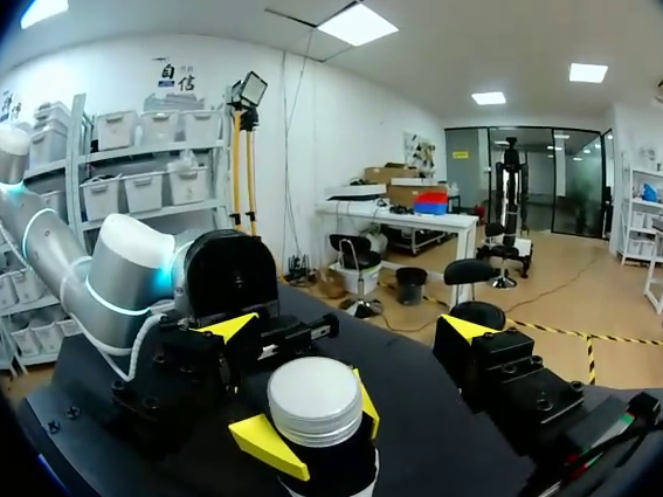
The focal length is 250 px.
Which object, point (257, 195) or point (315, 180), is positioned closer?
point (257, 195)

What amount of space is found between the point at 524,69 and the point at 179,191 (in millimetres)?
3931

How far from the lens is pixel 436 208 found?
1.815m

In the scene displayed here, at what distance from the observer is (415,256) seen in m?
3.090

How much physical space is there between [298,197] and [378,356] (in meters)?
2.360

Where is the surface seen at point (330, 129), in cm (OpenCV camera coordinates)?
(-3.2, -141.4, 269.4)

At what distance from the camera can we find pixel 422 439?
20.7cm

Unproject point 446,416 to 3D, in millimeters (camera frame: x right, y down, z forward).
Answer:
(136, 214, 230)

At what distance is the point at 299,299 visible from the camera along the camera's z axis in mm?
591

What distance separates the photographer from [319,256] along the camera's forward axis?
2.946 metres

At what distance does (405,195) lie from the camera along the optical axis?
2867 millimetres

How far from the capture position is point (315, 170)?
2.661 meters

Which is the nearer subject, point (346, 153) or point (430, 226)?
point (430, 226)

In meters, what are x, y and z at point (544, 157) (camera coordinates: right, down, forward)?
(4.246, -1.783, 3.304)

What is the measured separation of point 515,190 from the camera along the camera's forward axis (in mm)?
2188

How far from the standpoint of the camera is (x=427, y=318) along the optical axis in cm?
173.1

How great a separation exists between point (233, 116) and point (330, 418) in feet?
5.940

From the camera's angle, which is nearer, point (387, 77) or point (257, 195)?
point (257, 195)

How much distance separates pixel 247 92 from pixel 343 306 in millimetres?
1790

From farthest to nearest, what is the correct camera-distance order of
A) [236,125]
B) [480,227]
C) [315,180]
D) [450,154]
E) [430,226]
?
[450,154]
[480,227]
[315,180]
[430,226]
[236,125]

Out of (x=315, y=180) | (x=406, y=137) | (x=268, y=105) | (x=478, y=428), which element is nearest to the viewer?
(x=478, y=428)

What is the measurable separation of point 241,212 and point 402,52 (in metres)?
2.540

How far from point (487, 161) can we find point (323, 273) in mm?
4471
